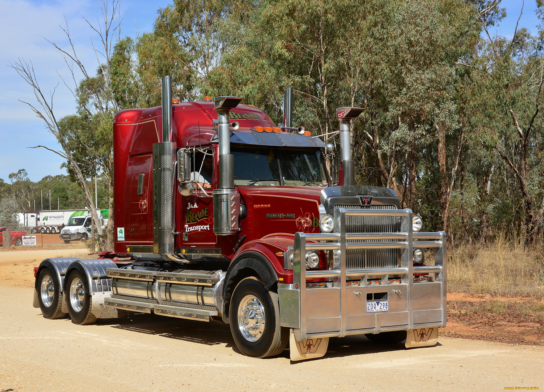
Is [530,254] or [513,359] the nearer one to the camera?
[513,359]

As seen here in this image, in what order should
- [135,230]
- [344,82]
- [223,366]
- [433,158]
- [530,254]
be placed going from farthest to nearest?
[433,158] → [344,82] → [530,254] → [135,230] → [223,366]

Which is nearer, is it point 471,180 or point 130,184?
point 130,184

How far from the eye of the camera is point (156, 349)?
860cm

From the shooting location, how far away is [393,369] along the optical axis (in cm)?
697

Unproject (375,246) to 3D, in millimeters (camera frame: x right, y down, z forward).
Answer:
(1399, 682, 7633)

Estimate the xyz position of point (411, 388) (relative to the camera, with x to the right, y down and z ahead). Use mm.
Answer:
(1480, 2041, 5984)

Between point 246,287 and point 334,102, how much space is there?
18.9 metres

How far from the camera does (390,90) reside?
72.0 ft

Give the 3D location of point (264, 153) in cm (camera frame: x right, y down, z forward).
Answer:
(-11, -69, 914)

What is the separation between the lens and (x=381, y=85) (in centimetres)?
2252

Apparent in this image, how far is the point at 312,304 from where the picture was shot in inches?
277

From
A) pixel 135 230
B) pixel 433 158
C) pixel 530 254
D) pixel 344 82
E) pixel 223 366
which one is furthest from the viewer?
pixel 433 158

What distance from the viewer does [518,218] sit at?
78.1ft

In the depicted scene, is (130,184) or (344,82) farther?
(344,82)

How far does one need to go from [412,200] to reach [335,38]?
7.75m

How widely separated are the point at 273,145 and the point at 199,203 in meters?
1.55

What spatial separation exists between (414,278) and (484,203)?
17436 millimetres

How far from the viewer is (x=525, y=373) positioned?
6719 mm

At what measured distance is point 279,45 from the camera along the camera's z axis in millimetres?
23422

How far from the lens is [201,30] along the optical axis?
110 ft

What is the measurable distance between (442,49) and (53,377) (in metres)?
19.7

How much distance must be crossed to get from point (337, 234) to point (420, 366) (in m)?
1.96
